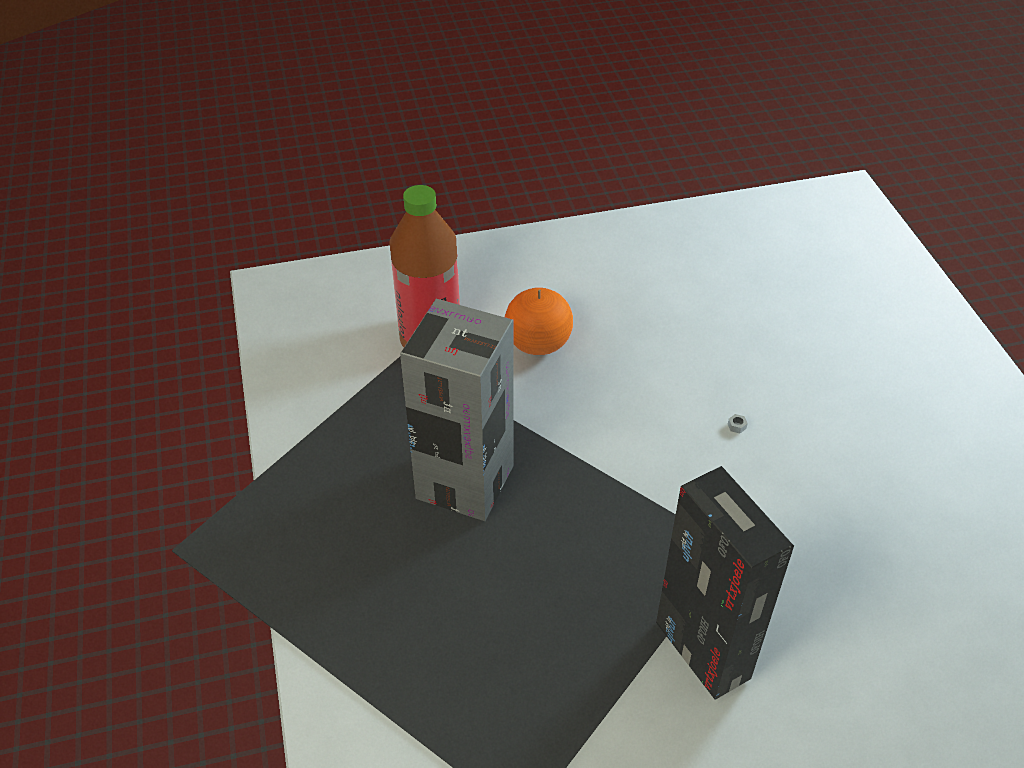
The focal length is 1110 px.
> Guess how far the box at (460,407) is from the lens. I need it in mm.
893mm
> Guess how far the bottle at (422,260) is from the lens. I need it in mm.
1046mm
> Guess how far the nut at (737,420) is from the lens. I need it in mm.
1077mm
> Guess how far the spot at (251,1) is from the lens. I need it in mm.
3141mm
